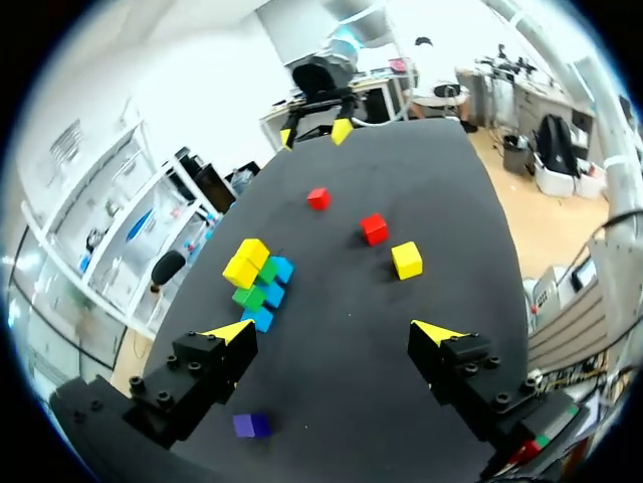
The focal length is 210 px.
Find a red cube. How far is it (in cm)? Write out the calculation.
Pixel: (375, 229)
Edge pixels: (370, 216), (380, 243)
Span in the image = sqrt((380 - 370)^2 + (243 - 216)^2) = 29 px
Physical span ≈ 4.3 cm
Depth = focal length * physical span / span in the image = 210 * 4.3 / 29 = 31.1 cm
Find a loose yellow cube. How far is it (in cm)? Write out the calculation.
Pixel: (408, 259)
Edge pixels: (402, 243), (413, 277)
Span in the image = sqrt((413 - 402)^2 + (277 - 243)^2) = 36 px
Physical span ≈ 4.5 cm
Depth = focal length * physical span / span in the image = 210 * 4.5 / 36 = 26.2 cm
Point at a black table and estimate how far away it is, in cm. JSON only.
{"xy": [441, 181], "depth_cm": 34.7}
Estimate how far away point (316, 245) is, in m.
0.36
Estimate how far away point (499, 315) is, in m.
0.18
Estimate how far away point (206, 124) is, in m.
1.84
